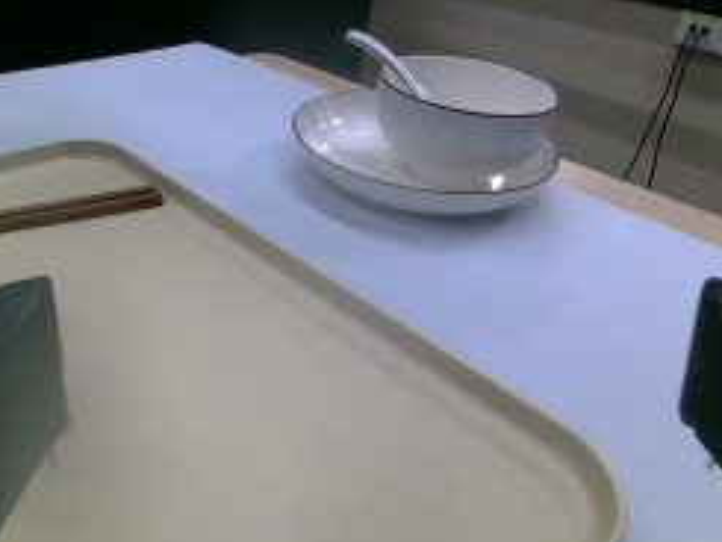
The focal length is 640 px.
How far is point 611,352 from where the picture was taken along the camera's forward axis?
0.31 metres

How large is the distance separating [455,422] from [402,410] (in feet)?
0.07

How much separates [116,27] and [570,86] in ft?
3.52

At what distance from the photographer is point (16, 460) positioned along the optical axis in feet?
0.24

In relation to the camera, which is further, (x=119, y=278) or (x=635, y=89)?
(x=635, y=89)

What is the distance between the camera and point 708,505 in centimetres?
23.9

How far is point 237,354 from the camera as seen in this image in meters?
0.27

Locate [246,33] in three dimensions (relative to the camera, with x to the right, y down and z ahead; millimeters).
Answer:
(-203, -418, 1104)

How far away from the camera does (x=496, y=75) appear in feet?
1.46

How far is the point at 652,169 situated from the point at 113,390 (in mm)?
1509

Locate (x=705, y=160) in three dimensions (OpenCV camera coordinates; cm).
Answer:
(74.7, -24.2, 144.2)

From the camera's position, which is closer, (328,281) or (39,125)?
(328,281)

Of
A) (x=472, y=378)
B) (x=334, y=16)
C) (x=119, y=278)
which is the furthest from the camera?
(x=334, y=16)

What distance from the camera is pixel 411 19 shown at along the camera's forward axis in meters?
1.74

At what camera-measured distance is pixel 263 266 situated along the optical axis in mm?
323

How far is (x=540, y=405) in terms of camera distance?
273 millimetres

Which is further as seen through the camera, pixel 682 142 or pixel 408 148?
pixel 682 142

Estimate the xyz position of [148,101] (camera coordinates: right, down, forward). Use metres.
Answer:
(-0.178, -0.142, 0.521)

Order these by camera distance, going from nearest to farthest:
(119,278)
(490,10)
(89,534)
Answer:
1. (89,534)
2. (119,278)
3. (490,10)

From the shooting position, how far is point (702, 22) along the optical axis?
1.32 meters

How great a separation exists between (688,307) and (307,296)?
0.657ft

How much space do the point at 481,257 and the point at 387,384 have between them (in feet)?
0.42

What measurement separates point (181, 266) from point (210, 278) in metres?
0.02
